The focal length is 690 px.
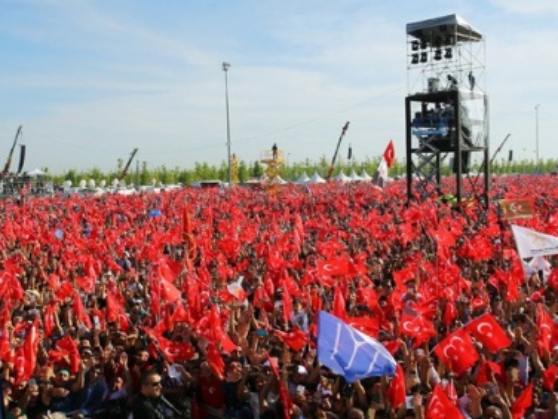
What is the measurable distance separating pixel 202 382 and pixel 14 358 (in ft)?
7.67

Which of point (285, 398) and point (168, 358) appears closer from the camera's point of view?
point (285, 398)

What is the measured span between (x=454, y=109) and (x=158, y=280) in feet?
73.0

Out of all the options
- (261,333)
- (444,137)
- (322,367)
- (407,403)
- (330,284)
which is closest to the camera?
(407,403)

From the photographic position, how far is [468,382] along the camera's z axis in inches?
288

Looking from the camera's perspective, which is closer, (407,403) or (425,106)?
(407,403)

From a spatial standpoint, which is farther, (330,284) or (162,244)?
(162,244)

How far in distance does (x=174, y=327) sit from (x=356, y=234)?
1185 centimetres

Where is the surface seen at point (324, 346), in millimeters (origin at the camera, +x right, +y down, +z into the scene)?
(455, 1391, 6996)

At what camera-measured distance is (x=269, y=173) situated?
41728mm

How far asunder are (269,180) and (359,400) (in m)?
35.7

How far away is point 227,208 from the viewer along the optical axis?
31124 mm

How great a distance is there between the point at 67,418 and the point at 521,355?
5.15 meters

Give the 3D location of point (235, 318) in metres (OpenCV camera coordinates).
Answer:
(-0.68, 1.69, 10.62)

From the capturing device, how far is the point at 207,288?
39.6 feet

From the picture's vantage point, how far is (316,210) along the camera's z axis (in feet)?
101

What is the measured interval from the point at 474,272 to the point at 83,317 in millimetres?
7801

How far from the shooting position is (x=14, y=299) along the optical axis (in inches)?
490

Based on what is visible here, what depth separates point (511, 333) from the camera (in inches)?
364

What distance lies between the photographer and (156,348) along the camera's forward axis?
357 inches

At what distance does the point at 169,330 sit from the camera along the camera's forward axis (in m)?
9.91

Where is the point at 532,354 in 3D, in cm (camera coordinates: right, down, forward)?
(295, 169, 818)

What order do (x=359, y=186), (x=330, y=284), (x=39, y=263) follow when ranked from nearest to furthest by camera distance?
(x=330, y=284) → (x=39, y=263) → (x=359, y=186)
